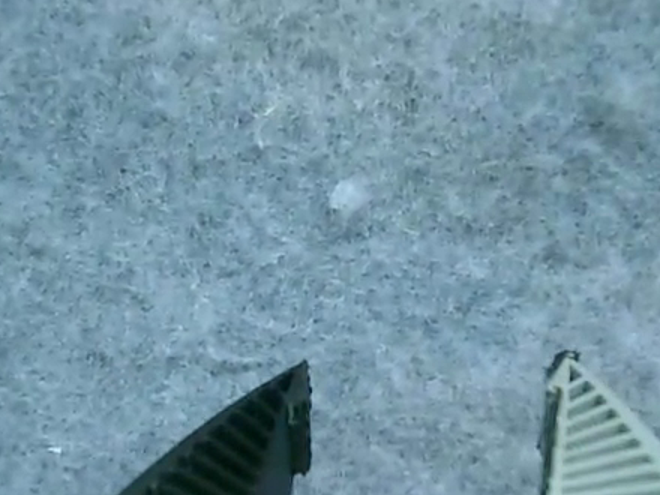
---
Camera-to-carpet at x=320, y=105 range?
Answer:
14.1 centimetres.
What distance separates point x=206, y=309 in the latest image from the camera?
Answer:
Around 14.6 centimetres.
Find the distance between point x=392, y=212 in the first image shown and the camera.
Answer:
Approximately 13.9 centimetres.
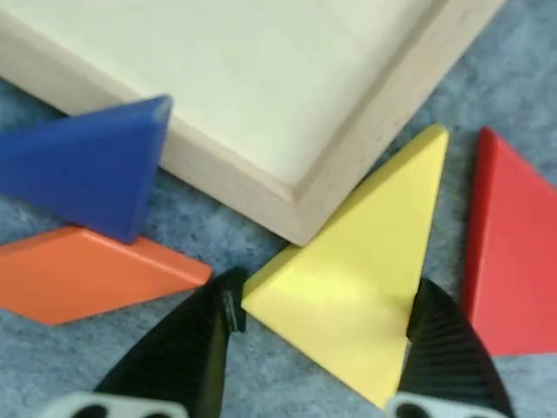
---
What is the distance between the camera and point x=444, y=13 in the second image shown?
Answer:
Its depth is about 7.1 centimetres.
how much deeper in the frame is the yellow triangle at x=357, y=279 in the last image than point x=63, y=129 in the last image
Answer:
It's 3.0 centimetres deeper.
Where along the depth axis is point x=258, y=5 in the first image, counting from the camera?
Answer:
About 14.2 centimetres.
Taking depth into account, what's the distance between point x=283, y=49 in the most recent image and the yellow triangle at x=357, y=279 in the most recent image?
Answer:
approx 5.8 centimetres
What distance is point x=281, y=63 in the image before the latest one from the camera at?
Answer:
It's roughly 14.2 centimetres from the lens.
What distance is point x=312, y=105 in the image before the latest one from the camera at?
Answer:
Approximately 14.1 centimetres.
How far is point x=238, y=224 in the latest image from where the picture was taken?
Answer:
Roughly 9.7 centimetres.
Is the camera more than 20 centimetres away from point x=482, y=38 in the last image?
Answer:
No
